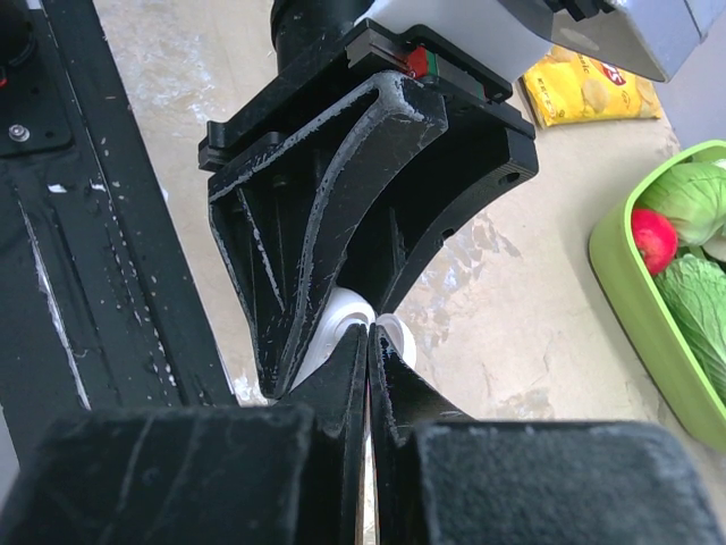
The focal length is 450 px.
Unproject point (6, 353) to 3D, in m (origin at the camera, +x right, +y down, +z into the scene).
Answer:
(-0.267, 0.054, 0.322)

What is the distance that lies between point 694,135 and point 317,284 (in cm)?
72.0

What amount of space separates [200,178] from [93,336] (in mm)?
160

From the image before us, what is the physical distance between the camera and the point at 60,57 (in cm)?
38.6

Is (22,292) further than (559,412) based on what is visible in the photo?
No

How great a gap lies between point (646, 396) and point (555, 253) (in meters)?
0.203

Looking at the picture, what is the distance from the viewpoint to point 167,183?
15.47 inches

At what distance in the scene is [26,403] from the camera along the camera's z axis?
1.048 ft

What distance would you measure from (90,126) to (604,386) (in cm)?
58.5

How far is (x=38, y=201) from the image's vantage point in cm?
35.2

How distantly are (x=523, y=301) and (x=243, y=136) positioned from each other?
41.0cm

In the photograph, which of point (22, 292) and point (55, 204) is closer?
point (22, 292)

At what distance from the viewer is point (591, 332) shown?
0.521m

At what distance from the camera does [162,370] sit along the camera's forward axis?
1.176 ft

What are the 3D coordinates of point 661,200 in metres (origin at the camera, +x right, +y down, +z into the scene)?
(0.331, -0.090, 0.504)

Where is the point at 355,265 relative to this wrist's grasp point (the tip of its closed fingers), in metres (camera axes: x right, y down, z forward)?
(-0.005, -0.024, 0.030)

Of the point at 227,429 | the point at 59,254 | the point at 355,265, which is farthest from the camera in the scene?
the point at 59,254

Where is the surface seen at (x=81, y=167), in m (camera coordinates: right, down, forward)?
(-0.244, -0.094, 0.370)

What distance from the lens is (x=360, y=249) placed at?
17.8 cm

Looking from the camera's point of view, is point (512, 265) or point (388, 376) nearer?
point (388, 376)

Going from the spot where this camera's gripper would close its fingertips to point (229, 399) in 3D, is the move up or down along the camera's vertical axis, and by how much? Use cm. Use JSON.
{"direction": "down", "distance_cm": 8.3}

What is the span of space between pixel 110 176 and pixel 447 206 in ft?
1.118

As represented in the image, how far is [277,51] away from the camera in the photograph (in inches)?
6.19

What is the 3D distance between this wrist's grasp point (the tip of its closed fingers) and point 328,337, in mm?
16

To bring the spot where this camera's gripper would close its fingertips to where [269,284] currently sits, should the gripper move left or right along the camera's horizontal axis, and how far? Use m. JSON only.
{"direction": "left", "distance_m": 0.037}

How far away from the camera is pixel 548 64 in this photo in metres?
0.556

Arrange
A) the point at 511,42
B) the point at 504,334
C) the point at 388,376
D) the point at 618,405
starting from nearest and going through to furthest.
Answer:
the point at 388,376 → the point at 511,42 → the point at 504,334 → the point at 618,405
